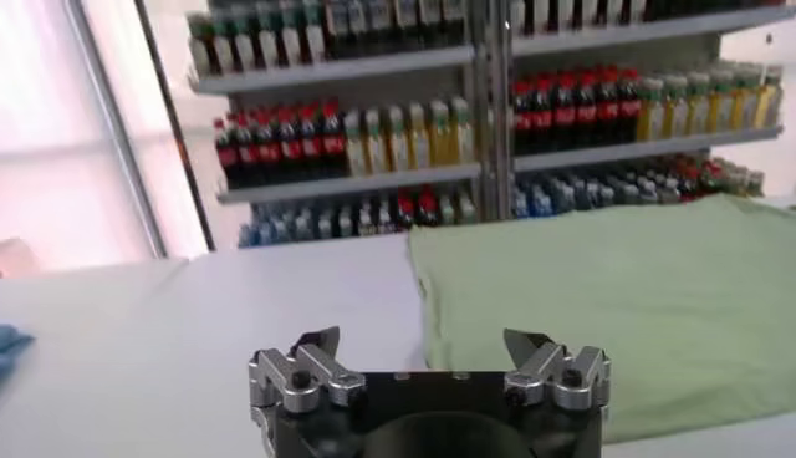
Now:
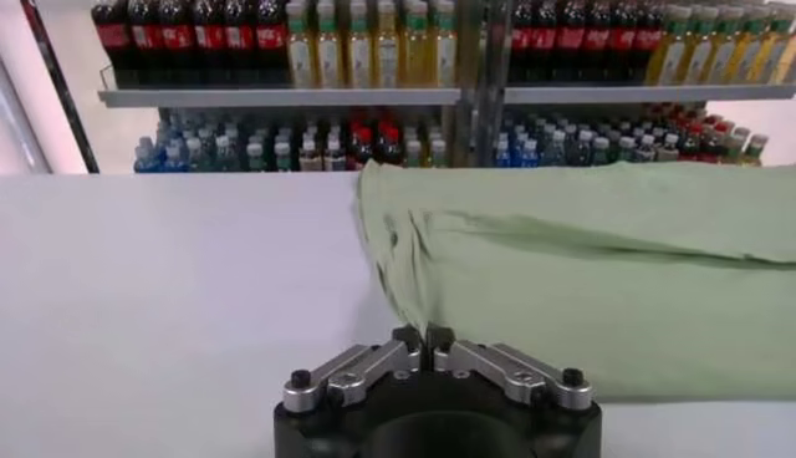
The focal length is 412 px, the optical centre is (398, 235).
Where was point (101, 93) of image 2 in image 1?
[217, 196]
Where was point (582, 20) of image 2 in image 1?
[571, 101]
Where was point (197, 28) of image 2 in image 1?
[283, 144]
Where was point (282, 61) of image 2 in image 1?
[343, 160]
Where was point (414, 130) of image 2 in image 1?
[448, 199]
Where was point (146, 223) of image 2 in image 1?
[286, 269]
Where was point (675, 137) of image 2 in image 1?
[675, 181]
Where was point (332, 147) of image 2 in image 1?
[383, 218]
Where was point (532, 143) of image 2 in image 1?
[547, 199]
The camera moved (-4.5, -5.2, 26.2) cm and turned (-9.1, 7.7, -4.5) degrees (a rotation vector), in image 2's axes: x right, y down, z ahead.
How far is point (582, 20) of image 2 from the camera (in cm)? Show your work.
Same point in image 1: (571, 101)
Lens distortion: small
Without the rotation = (571, 101) rotated by (9.1, -7.7, 4.5) degrees = (530, 45)
Shift in x = 530 - 582 = -52 px
Pixels from centre = 530 - 398 = 132 px
Depth = (focal length · move right - pixels from centre · move ahead) / shift = (412 · (-4.5) - 132 · 26.2) / (-52) = (-1854 - 3458.4) / (-52) = -5312.4 / (-52) = 102.2 cm
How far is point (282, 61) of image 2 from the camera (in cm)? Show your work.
Same point in image 1: (343, 160)
Lens distortion: small
Without the rotation = (343, 160) rotated by (9.1, -7.7, 4.5) degrees = (291, 80)
Shift in y = 80 - 61 = 19 px
Pixels from centre = 80 - 235 = -155 px
Depth = (focal length · move down - pixels from centre · move ahead) / shift = (412 · (-5.2) - (-155) · 26.2) / 19 = (-2142.4 - (-4061)) / 19 = 1918.6 / 19 = 101.0 cm
